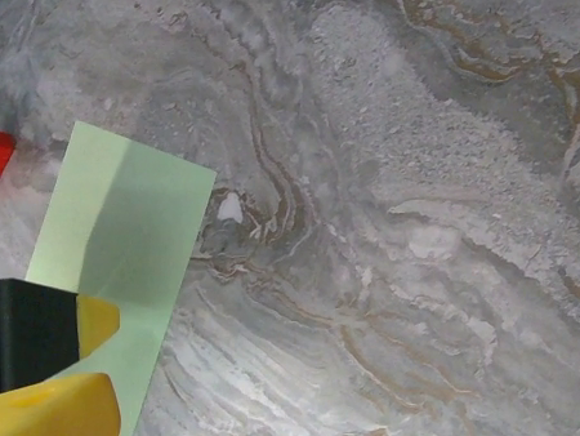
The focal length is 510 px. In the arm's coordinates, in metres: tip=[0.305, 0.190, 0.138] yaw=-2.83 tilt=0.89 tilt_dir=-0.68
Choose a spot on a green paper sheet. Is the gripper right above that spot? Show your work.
Green paper sheet: pixel (121, 223)
Spot straight below the gripper: (542, 365)
Error right in the image ≈ -0.283 m
Error up in the image ≈ 0.094 m
Image right, in the arm's axes = (cos(yaw), sin(yaw)) = (cos(-2.83), sin(-2.83)) = (-0.952, -0.307)
Image up, in the arm's axes = (-sin(yaw), cos(yaw)) = (0.307, -0.952)
Move = error right · image right + error up · image up = -0.283 · (-0.952, -0.307) + 0.094 · (0.307, -0.952) = (0.298, -0.003) m
Goal = tip + move = (0.305, 0.190) + (0.298, -0.003) = (0.603, 0.187) m
Length of the move = √(0.298² + (-0.003)²) = 0.298 m
Lined up (within 0.02 m)? 0.298 ≥ 0.02, so no
